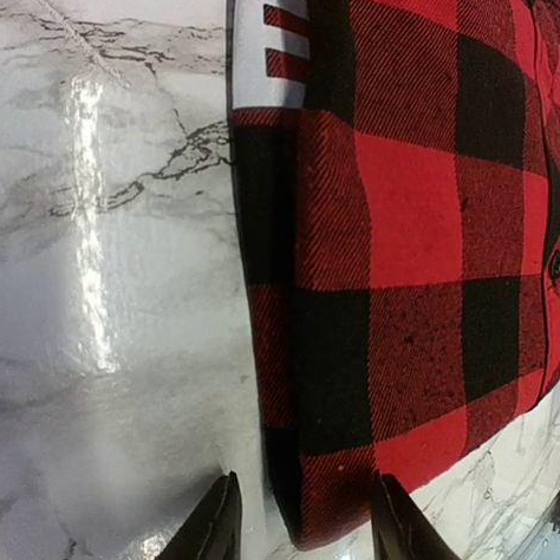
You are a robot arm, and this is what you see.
A guess about which side of the flannel located at <415, 183> the button located at <559, 260> is on turned out incorrect. Which side was guessed, right or left?
left
Panning a tight window horizontally from the button located at <559, 260> toward the flannel located at <415, 183>: is that a pan to the left or right?
left
